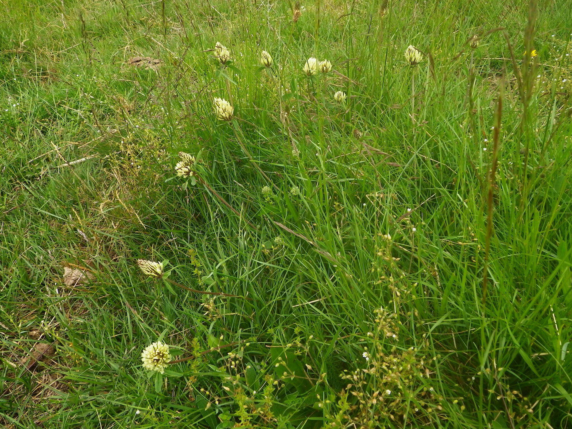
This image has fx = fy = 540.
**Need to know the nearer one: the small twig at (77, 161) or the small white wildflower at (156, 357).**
Pretty sure it's the small white wildflower.

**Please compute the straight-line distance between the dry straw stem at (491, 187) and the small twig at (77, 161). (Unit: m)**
Best guess: 0.881 metres.

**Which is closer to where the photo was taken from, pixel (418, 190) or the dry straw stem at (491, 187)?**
Looks like the dry straw stem at (491, 187).

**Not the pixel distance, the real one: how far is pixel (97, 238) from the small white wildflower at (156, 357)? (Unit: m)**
It's about 0.343 metres.

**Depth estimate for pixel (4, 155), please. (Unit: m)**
Depth: 1.167 metres.

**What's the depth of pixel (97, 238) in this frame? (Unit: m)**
Pixel (97, 238) sits about 0.970 metres away.

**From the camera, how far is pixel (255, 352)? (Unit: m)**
0.752 metres or so.

